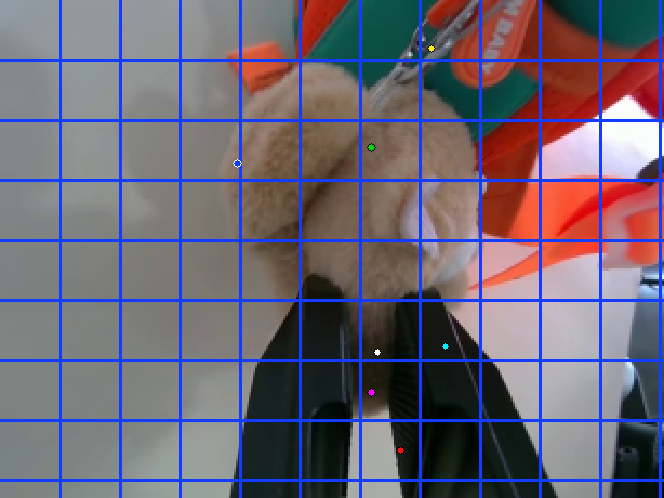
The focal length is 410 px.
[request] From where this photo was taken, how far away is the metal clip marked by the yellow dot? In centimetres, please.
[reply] 9.0cm
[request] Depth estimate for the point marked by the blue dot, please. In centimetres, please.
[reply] 8.6cm
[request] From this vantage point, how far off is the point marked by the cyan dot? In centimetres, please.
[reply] 6.8cm
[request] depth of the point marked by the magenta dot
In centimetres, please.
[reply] 7.8cm
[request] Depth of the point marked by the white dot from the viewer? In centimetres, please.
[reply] 7.7cm
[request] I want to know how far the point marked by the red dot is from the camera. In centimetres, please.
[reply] 7.2cm
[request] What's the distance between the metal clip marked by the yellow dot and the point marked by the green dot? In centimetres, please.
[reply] 3.0cm
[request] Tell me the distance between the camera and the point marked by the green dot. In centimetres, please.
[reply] 8.1cm
